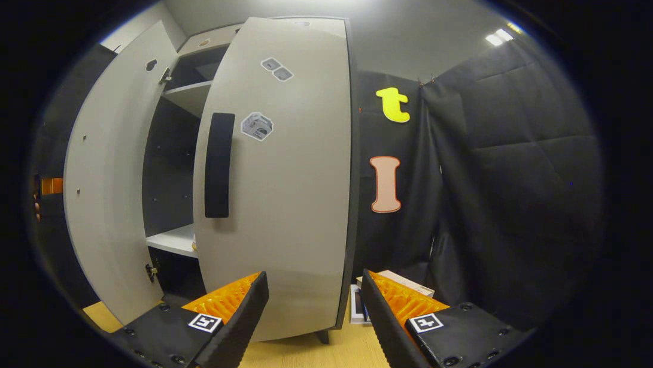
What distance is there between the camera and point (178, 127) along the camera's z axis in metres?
0.464

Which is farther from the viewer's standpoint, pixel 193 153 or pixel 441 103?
pixel 441 103

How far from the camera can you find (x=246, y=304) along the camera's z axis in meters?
0.084

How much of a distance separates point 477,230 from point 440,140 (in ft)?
1.770

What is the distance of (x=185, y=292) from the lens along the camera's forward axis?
351 millimetres

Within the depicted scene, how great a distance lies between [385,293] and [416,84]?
131.7cm

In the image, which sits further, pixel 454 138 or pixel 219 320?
pixel 454 138

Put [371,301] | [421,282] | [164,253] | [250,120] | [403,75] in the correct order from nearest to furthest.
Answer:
[371,301] < [250,120] < [164,253] < [421,282] < [403,75]

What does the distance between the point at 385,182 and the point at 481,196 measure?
1.526 feet

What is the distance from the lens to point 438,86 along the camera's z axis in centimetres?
83.2

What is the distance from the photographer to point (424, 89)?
96.2 centimetres

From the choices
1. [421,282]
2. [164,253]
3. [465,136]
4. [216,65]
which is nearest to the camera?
[164,253]

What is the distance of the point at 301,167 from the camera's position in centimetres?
27.4

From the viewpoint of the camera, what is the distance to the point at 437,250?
81.8cm

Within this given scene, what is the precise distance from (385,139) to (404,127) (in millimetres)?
156

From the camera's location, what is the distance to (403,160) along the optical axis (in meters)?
0.908

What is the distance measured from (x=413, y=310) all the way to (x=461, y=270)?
2.986 ft

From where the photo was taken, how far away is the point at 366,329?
421 mm

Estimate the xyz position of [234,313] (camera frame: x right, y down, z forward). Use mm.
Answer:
(-48, 78, 70)

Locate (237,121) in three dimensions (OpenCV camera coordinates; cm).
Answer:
(-12.5, -10.3, 24.0)

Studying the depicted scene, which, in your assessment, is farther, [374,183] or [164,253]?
[374,183]

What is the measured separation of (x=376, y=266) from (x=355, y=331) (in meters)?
0.460

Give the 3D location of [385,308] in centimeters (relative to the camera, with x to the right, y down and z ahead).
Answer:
(3.5, 7.8, 8.2)
